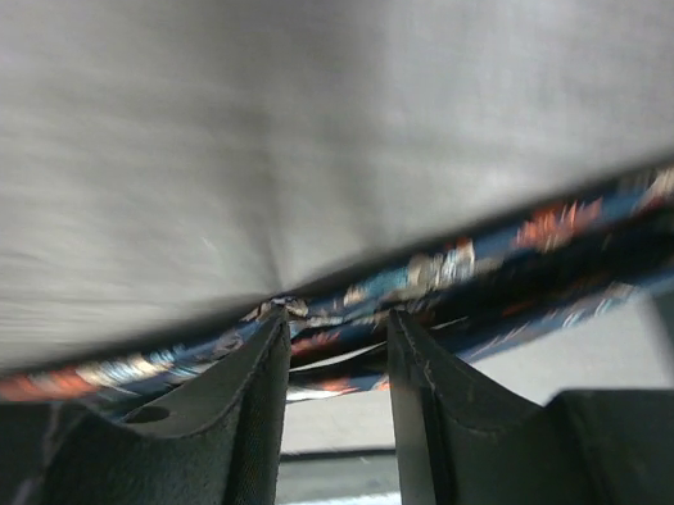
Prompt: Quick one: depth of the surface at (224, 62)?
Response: Somewhere near 8.2 centimeters.

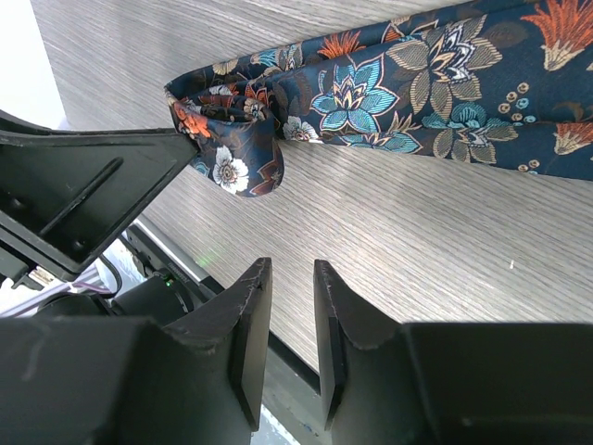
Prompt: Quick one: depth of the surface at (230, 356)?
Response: Somewhere near 6.1 centimeters.

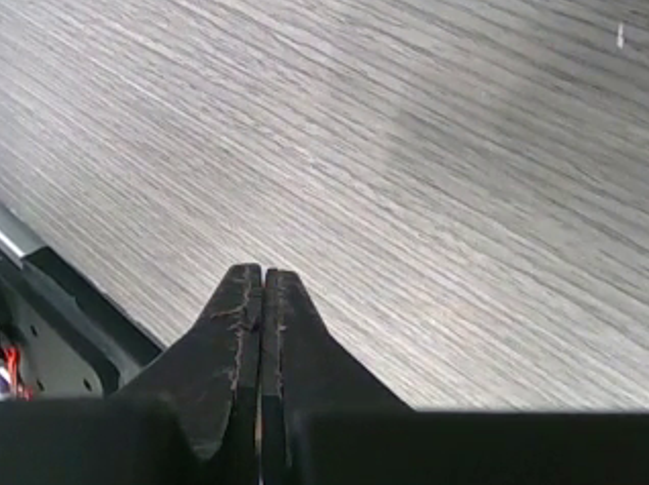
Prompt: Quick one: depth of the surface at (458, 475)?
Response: Somewhere near 3.4 centimeters.

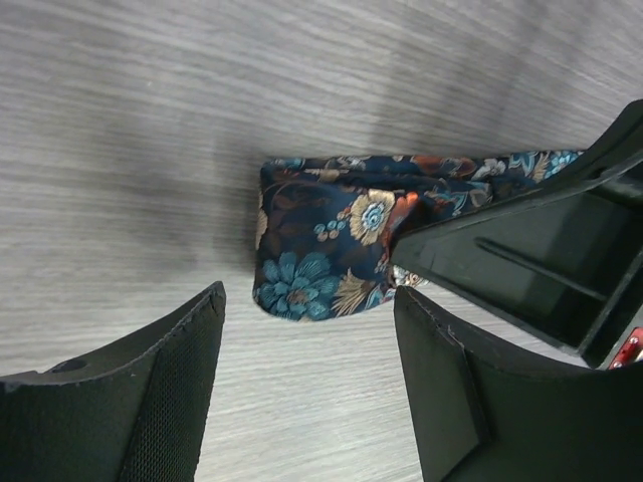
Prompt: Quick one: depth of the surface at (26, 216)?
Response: Somewhere near 12.7 centimeters.

